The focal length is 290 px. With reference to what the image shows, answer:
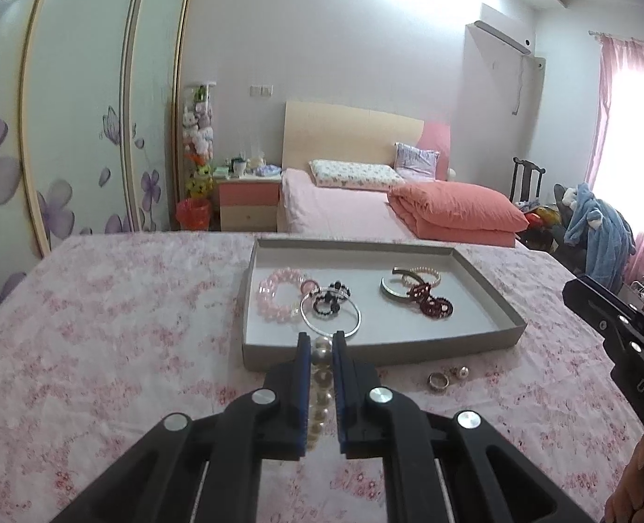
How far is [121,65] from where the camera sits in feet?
3.03

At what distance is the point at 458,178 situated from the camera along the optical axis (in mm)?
2564

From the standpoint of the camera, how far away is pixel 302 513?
0.442 ft

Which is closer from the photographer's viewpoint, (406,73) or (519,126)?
(406,73)

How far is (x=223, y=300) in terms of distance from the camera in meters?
0.33

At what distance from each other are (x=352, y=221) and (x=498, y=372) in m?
1.22

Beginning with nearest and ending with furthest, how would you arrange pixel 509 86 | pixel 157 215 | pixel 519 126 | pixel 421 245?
pixel 421 245 → pixel 157 215 → pixel 509 86 → pixel 519 126

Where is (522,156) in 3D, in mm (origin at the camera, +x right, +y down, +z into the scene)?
(2308, -1230, 2549)

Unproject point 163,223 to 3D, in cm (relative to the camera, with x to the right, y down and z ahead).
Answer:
(-117.3, -28.7, 188.6)

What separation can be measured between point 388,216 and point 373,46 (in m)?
1.56

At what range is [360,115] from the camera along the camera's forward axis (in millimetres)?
2100

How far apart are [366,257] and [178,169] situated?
84.56 inches

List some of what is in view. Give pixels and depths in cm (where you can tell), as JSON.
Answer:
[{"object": "grey tray", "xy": [369, 354], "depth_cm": 24.9}, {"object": "small pearl stud", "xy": [462, 372], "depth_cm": 25.3}, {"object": "nightstand", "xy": [248, 199], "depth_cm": 198.9}, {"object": "floral bedspread", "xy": [88, 340], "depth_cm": 23.0}, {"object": "metal cuff", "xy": [390, 288], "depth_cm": 38.5}, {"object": "ring", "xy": [438, 380]}]

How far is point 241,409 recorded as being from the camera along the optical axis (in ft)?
0.21

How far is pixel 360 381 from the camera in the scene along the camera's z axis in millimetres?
82

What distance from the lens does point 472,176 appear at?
8.457 feet

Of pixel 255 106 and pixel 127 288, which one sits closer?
pixel 127 288

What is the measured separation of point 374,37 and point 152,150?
193.4 centimetres
